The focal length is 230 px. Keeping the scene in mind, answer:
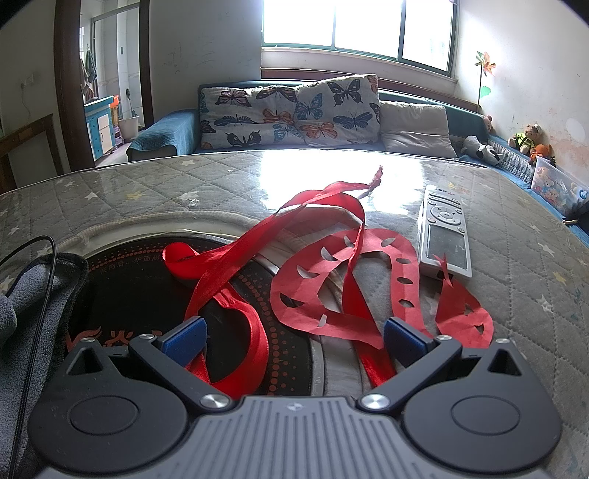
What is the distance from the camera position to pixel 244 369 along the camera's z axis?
0.380ft

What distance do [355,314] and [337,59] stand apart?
5.737 ft

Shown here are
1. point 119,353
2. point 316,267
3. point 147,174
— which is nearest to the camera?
point 119,353

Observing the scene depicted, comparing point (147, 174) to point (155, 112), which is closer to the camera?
point (147, 174)

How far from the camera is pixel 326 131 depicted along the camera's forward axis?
3.434 ft

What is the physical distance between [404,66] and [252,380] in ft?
6.793

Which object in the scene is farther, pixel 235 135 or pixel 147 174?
pixel 235 135

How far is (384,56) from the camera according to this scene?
1275mm

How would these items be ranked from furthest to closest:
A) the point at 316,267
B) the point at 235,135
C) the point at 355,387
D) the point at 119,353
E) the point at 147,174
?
the point at 235,135 → the point at 147,174 → the point at 316,267 → the point at 355,387 → the point at 119,353

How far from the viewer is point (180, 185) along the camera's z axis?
0.319 metres

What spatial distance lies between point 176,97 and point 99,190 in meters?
1.101

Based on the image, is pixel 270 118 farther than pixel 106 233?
Yes

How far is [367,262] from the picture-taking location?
8.16 inches

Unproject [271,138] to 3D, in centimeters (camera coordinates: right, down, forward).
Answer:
(-11.2, -49.1, 102.9)

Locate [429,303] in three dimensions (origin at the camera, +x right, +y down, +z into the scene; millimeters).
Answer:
(113, 52, 166)

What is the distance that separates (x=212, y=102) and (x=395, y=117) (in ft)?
3.139

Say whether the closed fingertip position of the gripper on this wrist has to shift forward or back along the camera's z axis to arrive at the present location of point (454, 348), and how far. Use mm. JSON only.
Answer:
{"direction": "back", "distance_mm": 63}

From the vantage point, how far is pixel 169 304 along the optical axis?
0.156m

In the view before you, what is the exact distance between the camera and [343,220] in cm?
25.1

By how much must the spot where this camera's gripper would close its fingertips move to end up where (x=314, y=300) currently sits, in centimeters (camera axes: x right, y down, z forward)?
(1.4, 0.6, 3.4)

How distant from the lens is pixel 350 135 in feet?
3.443

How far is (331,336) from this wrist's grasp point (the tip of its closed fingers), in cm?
3.6

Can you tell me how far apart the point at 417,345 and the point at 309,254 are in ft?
0.424

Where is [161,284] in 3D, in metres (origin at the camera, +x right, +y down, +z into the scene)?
(-0.111, 0.036, 0.168)

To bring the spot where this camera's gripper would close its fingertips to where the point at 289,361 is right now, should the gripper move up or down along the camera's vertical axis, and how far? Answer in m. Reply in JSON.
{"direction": "down", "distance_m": 0.037}

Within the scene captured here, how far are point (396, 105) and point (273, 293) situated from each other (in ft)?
4.203

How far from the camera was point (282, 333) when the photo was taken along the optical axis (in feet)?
0.474
